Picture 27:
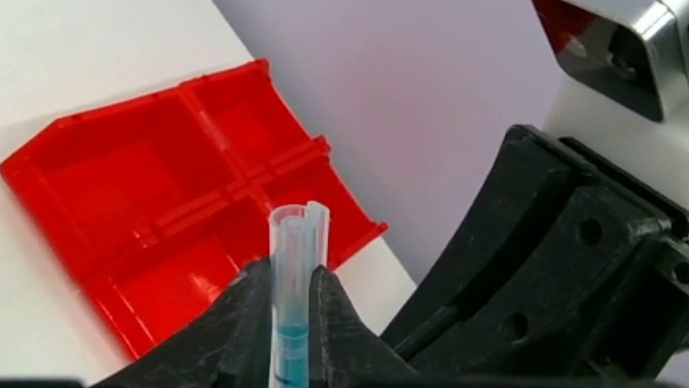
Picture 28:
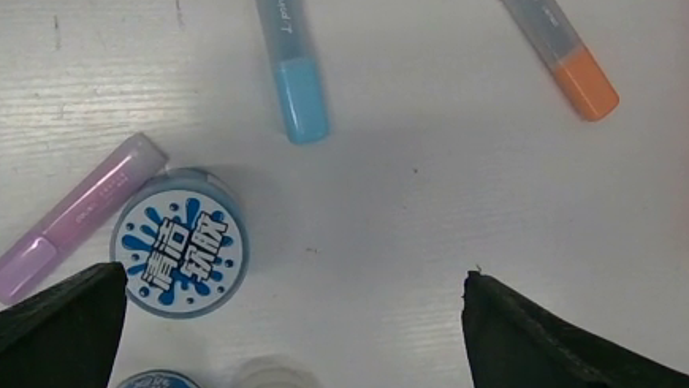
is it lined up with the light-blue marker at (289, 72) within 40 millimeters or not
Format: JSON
{"answer": false}
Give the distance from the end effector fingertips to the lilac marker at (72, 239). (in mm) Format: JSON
{"answer_mm": 225}
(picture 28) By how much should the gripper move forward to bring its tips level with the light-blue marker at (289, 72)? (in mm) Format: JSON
{"answer_mm": 188}
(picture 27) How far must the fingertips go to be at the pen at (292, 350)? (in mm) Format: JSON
{"answer_mm": 20}
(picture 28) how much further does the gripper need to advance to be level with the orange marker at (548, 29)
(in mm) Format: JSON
{"answer_mm": 226}
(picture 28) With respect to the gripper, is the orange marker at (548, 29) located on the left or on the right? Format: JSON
{"answer": "right"}
